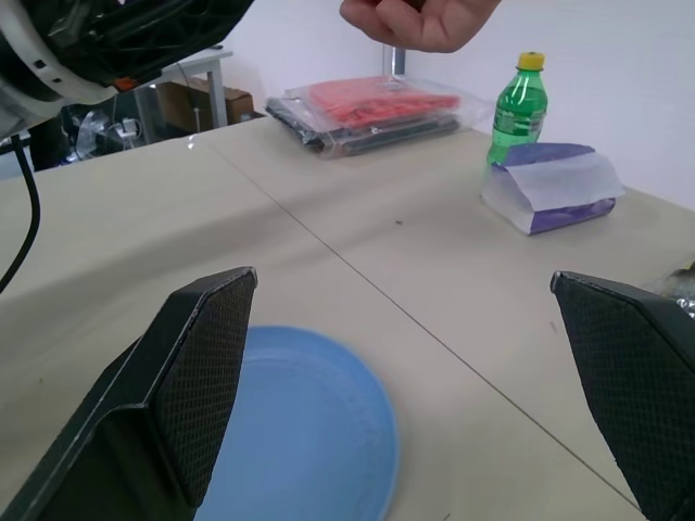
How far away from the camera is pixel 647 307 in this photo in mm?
72

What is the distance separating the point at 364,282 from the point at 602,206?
32.7cm

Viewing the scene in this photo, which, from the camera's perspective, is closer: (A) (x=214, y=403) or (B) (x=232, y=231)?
(A) (x=214, y=403)

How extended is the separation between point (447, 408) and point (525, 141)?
41.3cm

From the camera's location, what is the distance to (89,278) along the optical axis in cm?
44.8

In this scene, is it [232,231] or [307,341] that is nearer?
[307,341]

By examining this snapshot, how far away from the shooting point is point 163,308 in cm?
7.3

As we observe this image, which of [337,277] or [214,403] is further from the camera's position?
[337,277]

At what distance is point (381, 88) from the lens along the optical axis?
769mm

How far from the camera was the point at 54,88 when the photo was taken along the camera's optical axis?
0.717 feet

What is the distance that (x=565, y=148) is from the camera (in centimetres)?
54.4

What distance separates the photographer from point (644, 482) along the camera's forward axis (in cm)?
7.0

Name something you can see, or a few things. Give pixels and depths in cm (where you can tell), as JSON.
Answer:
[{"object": "small white-and-purple packet", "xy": [551, 187], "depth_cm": 50.5}, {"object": "clear flat pack", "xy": [375, 110]}]

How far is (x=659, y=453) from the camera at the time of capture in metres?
0.066

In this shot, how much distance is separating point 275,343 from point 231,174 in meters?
0.365

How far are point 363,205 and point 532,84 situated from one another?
0.269m

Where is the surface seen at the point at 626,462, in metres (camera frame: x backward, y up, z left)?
(-0.074, -0.035, -0.049)

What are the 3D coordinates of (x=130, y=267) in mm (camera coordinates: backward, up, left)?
(-464, -7, 228)
